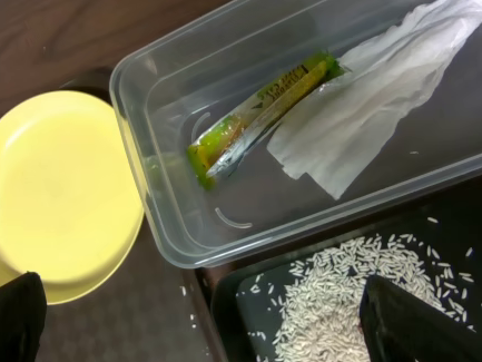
tool-frame up/down offset to the brown tray located at 124,332: down: 17 centimeters
the round yellow plate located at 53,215 offset left or right of the fingertips: left: 13 centimeters
lateral correction for the brown tray located at 124,332: left
forward distance from the fingertips along the gripper's axis to the brown tray located at 124,332: 14 centimeters
